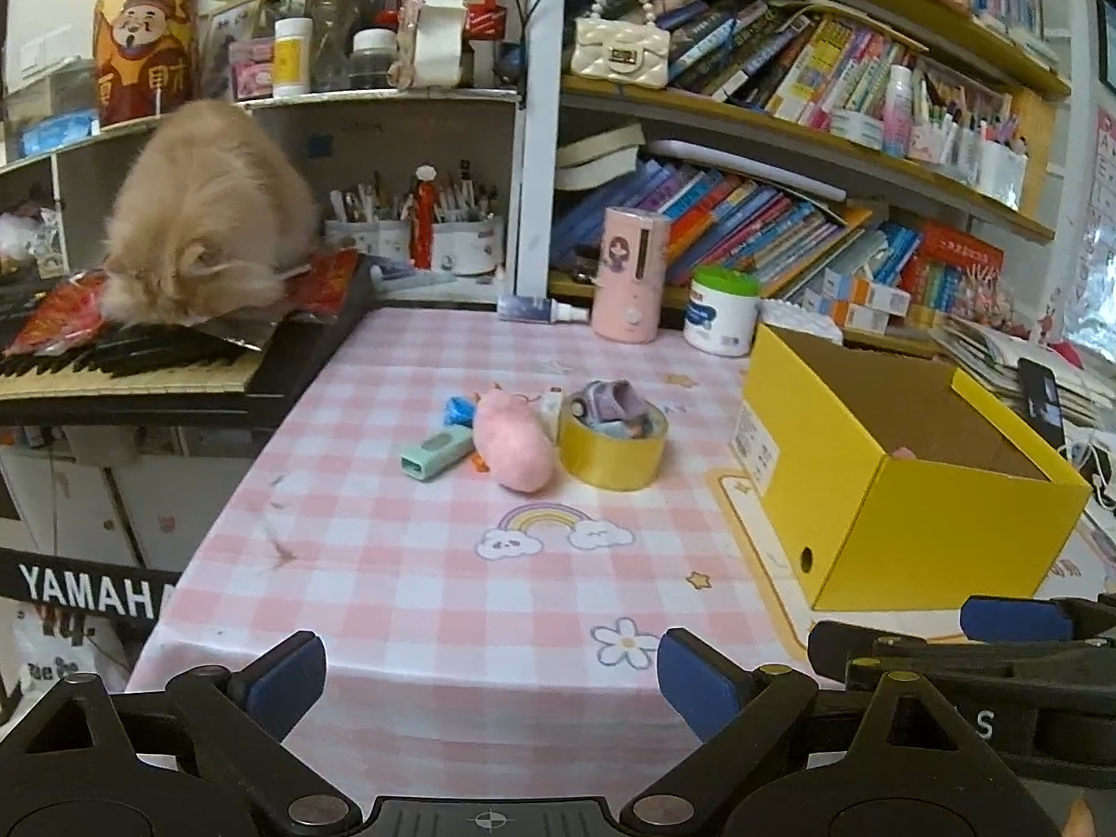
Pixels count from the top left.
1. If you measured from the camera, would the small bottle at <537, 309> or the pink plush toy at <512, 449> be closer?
The nearer one is the pink plush toy.
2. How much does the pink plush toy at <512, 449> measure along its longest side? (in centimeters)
Estimated 8.5 cm.
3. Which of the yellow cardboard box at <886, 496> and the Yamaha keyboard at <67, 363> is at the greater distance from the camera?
The Yamaha keyboard lies farther out.
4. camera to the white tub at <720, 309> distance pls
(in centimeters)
The depth is 67.5 cm.
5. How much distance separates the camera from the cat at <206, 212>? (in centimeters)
Depth: 45.2 cm.
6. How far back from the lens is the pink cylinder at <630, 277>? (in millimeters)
The depth is 667 mm.
